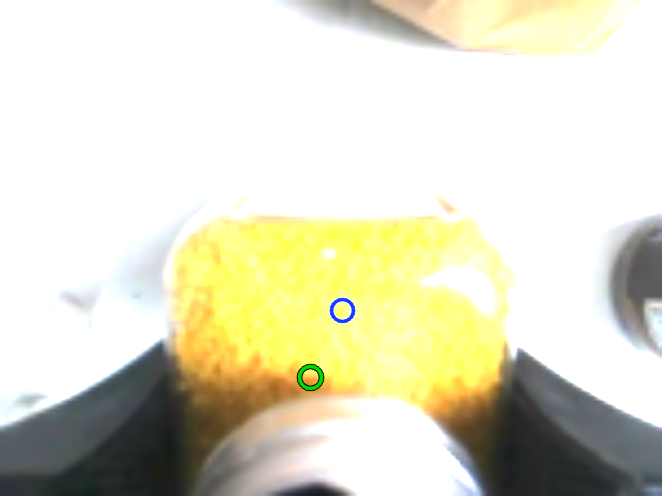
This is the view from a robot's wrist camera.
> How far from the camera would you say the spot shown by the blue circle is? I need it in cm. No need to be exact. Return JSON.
{"result_cm": 8}
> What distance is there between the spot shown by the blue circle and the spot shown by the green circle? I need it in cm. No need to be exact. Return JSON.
{"result_cm": 1}
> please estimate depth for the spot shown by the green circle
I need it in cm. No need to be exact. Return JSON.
{"result_cm": 8}
